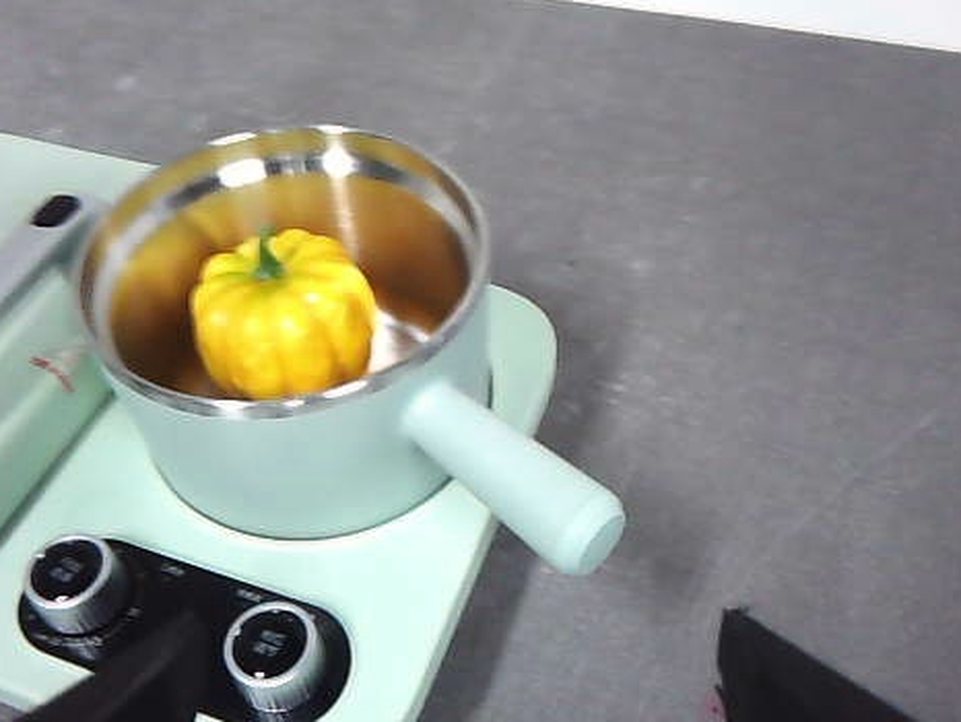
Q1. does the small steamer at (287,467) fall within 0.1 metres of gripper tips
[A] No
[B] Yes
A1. A

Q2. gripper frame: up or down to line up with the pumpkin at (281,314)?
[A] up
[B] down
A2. B

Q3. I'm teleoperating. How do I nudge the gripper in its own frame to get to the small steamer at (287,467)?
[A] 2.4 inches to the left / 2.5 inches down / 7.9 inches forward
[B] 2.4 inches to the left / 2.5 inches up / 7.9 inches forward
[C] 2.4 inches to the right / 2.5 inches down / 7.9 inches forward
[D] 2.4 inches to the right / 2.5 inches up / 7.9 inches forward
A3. A

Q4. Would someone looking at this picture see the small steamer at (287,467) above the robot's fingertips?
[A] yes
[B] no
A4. A

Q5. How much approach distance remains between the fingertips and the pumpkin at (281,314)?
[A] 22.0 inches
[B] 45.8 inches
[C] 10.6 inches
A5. C

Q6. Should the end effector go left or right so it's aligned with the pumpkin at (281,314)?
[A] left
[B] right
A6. A

